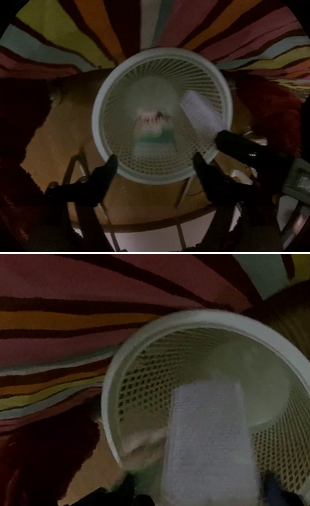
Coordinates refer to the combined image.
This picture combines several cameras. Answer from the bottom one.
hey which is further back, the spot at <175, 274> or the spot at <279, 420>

spot at <279, 420>

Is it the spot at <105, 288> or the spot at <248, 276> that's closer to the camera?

spot at <105, 288>

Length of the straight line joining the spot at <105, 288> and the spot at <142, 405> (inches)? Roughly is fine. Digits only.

8

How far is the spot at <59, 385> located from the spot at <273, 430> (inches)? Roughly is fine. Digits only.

13

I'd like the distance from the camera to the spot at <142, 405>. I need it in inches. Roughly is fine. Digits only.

11

